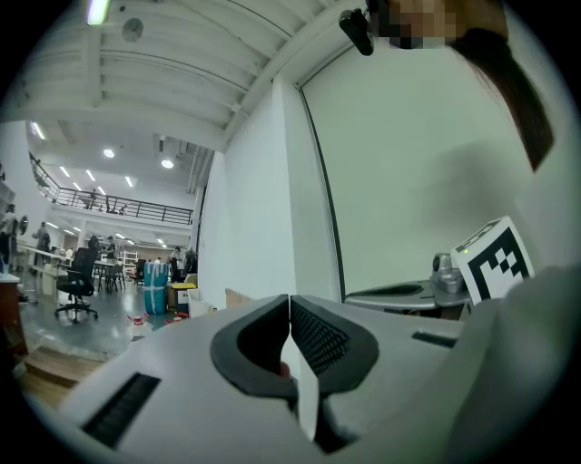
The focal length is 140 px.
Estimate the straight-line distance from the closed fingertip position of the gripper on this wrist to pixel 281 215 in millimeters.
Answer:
378

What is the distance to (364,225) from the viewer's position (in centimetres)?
48.5

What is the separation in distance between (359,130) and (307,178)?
0.37m

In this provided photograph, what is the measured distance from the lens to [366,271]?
455mm

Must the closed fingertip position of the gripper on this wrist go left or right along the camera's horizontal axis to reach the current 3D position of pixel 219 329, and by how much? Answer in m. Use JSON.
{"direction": "left", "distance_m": 0.045}

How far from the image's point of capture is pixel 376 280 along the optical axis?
1.383 feet

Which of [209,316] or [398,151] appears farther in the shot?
[398,151]

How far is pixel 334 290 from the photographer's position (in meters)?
0.50

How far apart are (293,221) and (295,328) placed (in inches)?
14.11

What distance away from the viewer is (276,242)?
47.5 cm

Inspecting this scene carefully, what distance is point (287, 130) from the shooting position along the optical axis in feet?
1.85

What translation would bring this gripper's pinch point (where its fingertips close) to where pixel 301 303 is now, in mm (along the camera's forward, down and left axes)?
(-17, 0, -1)

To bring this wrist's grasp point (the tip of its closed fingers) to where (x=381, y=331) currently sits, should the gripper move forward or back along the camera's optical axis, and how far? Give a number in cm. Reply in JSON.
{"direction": "back", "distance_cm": 5.8}

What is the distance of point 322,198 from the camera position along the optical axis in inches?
23.50

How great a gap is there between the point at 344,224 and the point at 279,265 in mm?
318

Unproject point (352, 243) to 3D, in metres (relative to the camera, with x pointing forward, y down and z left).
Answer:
(0.511, 0.053, -0.248)

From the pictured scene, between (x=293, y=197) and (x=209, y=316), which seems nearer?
(x=209, y=316)

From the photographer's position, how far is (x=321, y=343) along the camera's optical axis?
6.8 cm

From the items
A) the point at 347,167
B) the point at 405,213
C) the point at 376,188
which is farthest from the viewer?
the point at 347,167

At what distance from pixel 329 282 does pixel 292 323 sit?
1.417 feet

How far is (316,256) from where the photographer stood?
47.2 centimetres

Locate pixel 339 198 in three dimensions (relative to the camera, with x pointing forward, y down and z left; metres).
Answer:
(0.579, -0.142, -0.222)

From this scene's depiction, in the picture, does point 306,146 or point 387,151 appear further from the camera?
point 306,146

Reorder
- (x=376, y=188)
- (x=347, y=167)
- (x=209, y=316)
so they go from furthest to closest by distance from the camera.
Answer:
1. (x=347, y=167)
2. (x=376, y=188)
3. (x=209, y=316)

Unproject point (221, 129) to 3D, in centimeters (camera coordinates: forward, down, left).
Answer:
(156.9, -144.2, 97.9)

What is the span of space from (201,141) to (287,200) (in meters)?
1.87

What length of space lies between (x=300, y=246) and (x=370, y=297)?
0.30 metres
